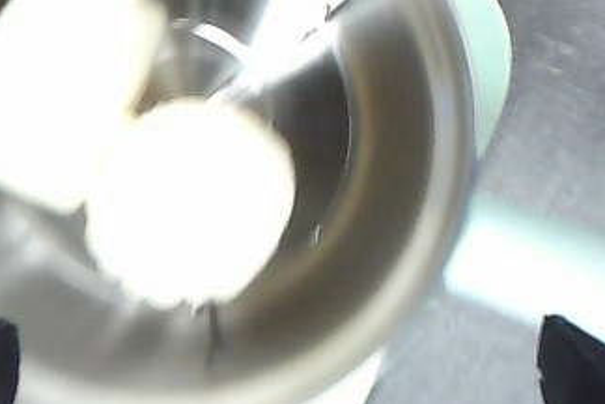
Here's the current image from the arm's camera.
TCP move to the steamer (L/R, U/D, F/B)	left 3.1 cm / up 0.3 cm / forward 9.6 cm
